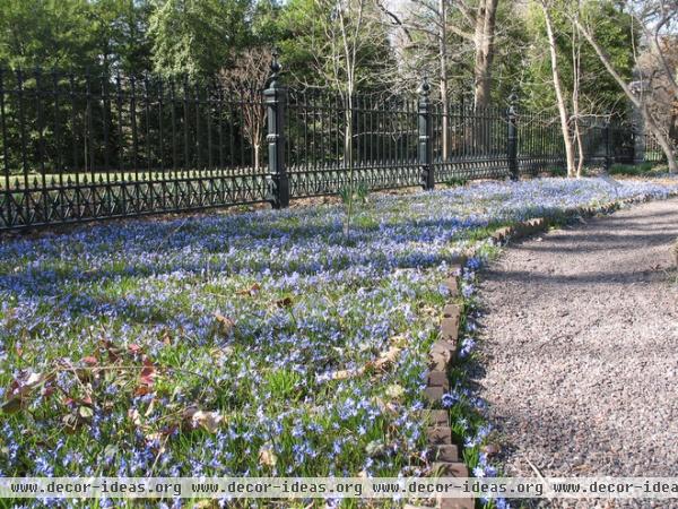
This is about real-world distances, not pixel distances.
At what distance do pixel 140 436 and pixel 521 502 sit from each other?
4.24 ft

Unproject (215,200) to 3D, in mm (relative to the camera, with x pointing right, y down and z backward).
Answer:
(-1816, -788, -9508)

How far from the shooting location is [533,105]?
89.9ft

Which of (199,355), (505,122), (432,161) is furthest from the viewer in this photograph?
(505,122)

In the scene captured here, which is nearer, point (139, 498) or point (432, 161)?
point (139, 498)

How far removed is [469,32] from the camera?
90.7 feet

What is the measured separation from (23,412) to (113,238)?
14.8 ft

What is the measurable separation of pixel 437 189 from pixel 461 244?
25.7 feet

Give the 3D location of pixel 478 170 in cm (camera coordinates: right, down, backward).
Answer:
(357, -215, -1658)

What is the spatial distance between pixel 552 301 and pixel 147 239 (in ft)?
13.2

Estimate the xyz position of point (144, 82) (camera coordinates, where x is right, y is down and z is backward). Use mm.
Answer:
(-2593, -2292, -8617)

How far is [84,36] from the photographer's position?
34.8m

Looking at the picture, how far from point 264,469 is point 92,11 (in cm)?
4054

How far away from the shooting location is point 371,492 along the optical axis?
1.95m

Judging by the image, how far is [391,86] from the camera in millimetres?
25328

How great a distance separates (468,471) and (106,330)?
2078mm

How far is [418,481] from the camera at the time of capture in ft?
6.50

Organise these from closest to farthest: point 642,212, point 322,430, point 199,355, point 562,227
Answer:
point 322,430 → point 199,355 → point 562,227 → point 642,212

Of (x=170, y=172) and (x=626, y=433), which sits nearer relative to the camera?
(x=626, y=433)

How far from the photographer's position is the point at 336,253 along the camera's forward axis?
5.34 meters

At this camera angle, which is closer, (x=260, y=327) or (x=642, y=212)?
(x=260, y=327)

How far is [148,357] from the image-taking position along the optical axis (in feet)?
9.51

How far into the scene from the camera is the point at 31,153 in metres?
20.2
